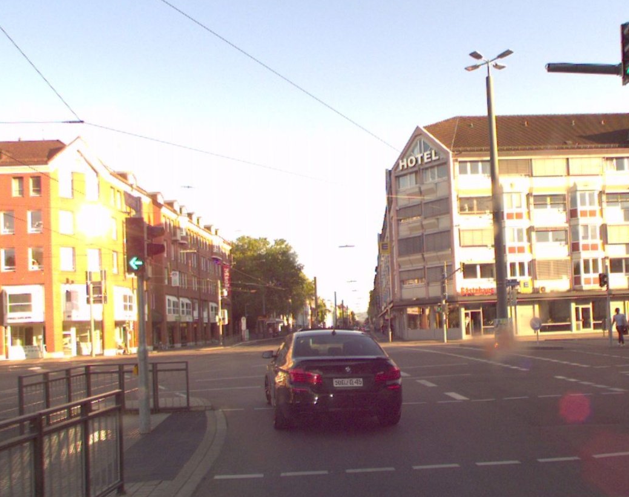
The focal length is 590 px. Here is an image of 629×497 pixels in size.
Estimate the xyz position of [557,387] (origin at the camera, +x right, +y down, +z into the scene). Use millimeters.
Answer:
(5432, 3041, 12456)

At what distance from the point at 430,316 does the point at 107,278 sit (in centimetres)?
3029

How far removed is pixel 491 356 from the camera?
2151cm

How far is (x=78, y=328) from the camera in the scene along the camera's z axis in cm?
5758

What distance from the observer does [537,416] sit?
28.2 ft

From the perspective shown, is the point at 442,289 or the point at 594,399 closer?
the point at 594,399

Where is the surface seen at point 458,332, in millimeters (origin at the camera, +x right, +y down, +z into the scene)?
(13038, 7505, 51215)

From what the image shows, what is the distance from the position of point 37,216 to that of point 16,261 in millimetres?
5520

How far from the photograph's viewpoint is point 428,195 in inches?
2132

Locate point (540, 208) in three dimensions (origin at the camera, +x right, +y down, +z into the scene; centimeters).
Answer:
(2282, -386, 5803)

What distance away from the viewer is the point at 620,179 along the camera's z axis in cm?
5191

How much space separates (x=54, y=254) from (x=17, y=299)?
4871mm

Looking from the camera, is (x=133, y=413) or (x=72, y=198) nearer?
(x=133, y=413)

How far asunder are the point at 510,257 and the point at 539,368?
36.2m

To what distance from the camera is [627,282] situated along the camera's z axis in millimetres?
51131

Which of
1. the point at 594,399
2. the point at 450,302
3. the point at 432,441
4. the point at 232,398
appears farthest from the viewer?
the point at 450,302

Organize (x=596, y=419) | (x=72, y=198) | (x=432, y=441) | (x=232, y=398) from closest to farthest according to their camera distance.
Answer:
1. (x=432, y=441)
2. (x=596, y=419)
3. (x=232, y=398)
4. (x=72, y=198)

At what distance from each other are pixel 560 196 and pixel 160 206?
45.0 m

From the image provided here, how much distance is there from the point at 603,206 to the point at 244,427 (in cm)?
5182

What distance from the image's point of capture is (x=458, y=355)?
75.6 ft

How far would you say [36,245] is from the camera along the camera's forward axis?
5340cm

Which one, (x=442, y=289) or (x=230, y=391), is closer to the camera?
(x=230, y=391)

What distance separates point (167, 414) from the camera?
10361mm
